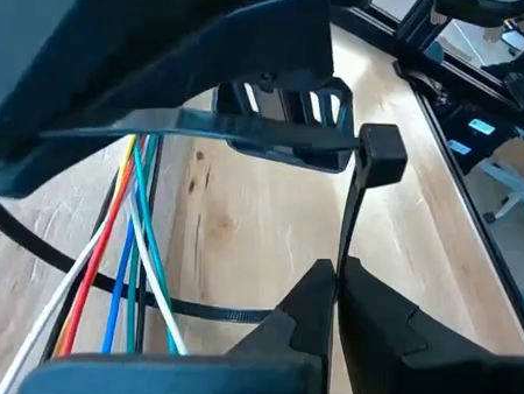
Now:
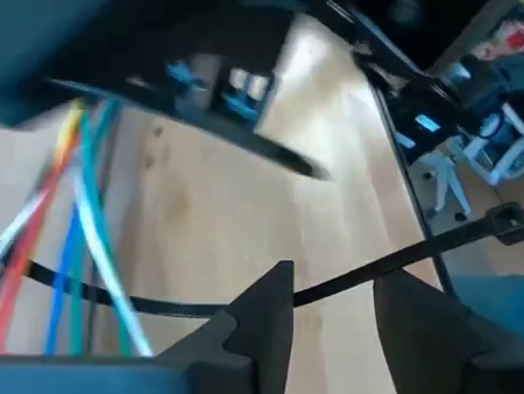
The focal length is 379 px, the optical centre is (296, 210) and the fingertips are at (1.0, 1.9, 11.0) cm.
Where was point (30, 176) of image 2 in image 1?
[96, 202]
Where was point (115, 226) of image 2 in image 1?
[163, 244]
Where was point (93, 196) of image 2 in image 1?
[145, 216]
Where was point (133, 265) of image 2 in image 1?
[178, 280]
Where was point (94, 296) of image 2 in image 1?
[145, 301]
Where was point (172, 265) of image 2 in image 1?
[214, 280]
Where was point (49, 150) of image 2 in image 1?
[113, 178]
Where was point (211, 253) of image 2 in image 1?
[252, 268]
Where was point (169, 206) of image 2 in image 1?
[211, 225]
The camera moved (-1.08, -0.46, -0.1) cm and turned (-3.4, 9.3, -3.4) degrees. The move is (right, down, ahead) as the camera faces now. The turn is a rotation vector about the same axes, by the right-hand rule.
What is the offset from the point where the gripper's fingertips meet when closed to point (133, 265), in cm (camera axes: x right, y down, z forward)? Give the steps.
Match in image 1: (178, 280)
Lens distortion: small
Without the rotation = (178, 280) rotated by (3.4, -9.3, 3.4) degrees = (104, 251)
Parallax in x = 104 - 133 = -29 px
Pixels from centre = 104 - 296 = -192 px
Depth = (focal length × move right - pixels from centre × move ahead) / parallax = (379 × (-1.08) - (-192) × (-0.1)) / (-29) = (-409.32 - 19.2) / (-29) = -428.52 / (-29) = 14.8 cm
Right of the camera = (x - centre x) × depth / focal length = (133 - 296) × 14.8 / 379 = -6.4 cm
Down from the camera = (y - centre y) × depth / focal length = (265 - 210) × 14.8 / 379 = 2.1 cm
From the fingertips = (right, down, depth) - fingertips = (-6.4, 2.1, 14.8) - (1.0, 1.9, 11.0) = (-7.4, 0.2, 3.8) cm
Would the fingertips close on that exact spot? no
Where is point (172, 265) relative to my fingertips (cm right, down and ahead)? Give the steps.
Match in image 1: (214, 280)
Lens distortion: small
Without the rotation = (214, 280) rotated by (3.4, -9.3, 3.4) degrees = (144, 253)
Parallax in x = 144 - 172 = -28 px
Pixels from centre = 144 - 296 = -152 px
Depth = (focal length × move right - pixels from centre × move ahead) / parallax = (379 × (-1.08) - (-152) × (-0.1)) / (-28) = (-409.32 - 15.2) / (-28) = -424.52 / (-28) = 15.2 cm
Right of the camera = (x - centre x) × depth / focal length = (172 - 296) × 15.2 / 379 = -5.0 cm
Down from the camera = (y - centre y) × depth / focal length = (265 - 210) × 15.2 / 379 = 2.2 cm
From the fingertips = (right, down, depth) - fingertips = (-5.0, 2.2, 15.2) - (1.0, 1.9, 11.0) = (-6.0, 0.3, 4.2) cm
Would the fingertips close on that exact spot? no
